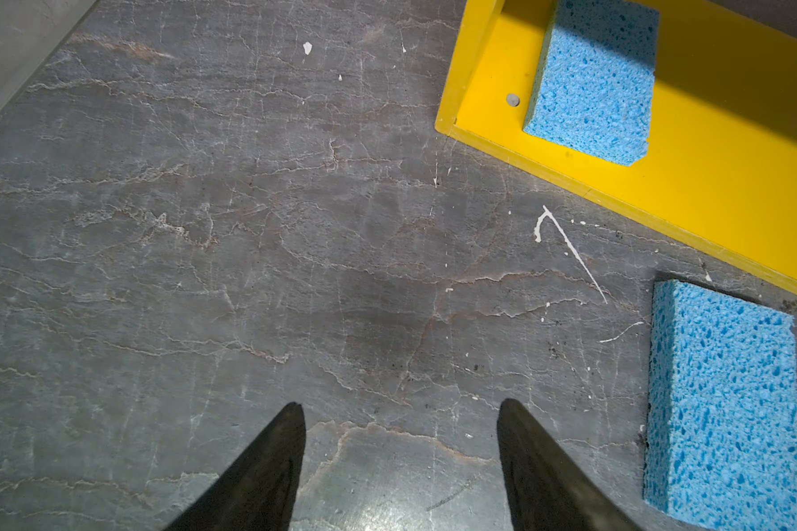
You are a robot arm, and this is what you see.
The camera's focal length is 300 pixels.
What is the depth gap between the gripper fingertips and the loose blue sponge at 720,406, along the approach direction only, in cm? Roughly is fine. 5 cm
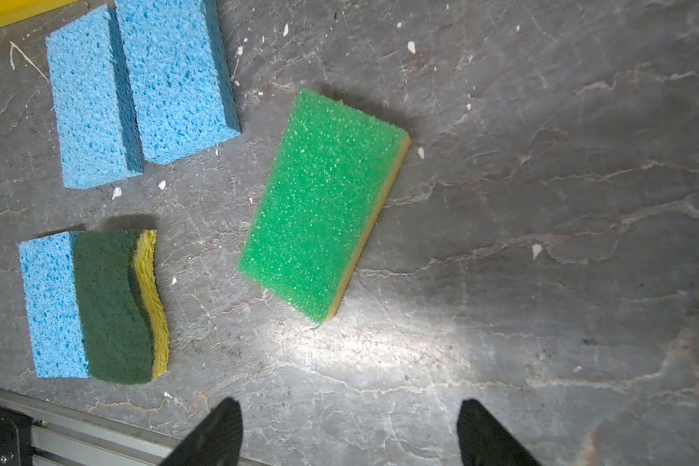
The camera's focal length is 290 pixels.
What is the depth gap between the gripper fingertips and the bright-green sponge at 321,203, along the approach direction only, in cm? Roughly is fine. 10 cm
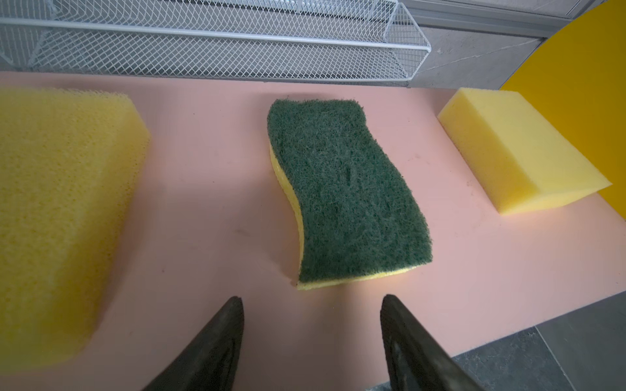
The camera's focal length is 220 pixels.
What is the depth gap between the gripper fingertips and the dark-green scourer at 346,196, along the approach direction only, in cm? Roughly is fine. 4 cm
